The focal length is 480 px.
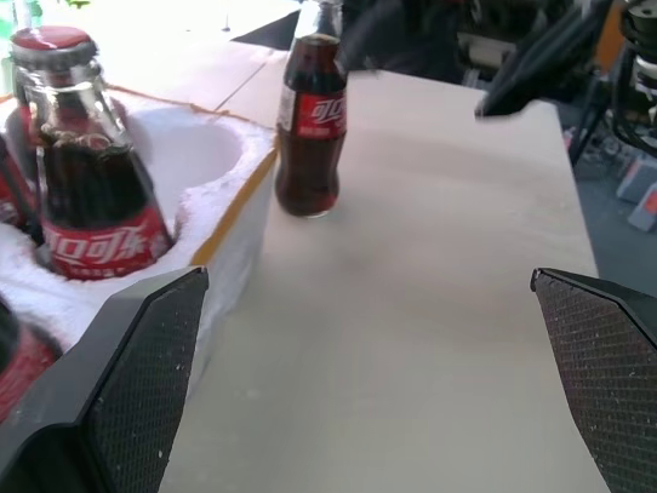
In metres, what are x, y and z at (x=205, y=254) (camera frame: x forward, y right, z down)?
(0.214, -0.055, 0.004)

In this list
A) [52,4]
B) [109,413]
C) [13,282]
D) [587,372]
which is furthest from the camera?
[52,4]

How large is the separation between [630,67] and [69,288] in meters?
0.364

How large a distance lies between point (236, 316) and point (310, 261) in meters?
0.077

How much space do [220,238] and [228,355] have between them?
0.093 metres

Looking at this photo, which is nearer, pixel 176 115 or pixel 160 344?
pixel 160 344

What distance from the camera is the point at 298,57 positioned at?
330 mm

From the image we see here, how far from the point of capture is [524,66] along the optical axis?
0.209 metres

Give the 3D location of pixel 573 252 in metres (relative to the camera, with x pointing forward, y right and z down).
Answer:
(0.403, 0.209, 0.005)

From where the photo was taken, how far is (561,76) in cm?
21.1

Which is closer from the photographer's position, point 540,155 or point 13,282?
point 13,282

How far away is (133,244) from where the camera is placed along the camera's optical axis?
211mm

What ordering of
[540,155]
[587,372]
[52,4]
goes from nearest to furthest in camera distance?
[587,372] → [52,4] → [540,155]

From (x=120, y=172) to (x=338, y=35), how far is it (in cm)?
19.6

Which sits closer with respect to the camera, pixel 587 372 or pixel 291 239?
pixel 587 372

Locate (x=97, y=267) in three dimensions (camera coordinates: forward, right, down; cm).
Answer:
(20.8, -10.1, 0.9)

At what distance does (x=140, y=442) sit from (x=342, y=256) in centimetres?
30.6

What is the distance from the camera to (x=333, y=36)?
32.5 centimetres

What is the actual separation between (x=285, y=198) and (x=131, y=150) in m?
0.195

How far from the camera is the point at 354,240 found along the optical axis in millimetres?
387

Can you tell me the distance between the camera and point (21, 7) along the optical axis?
0.243 m

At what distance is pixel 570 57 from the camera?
0.207 m

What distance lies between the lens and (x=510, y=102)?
0.215 m
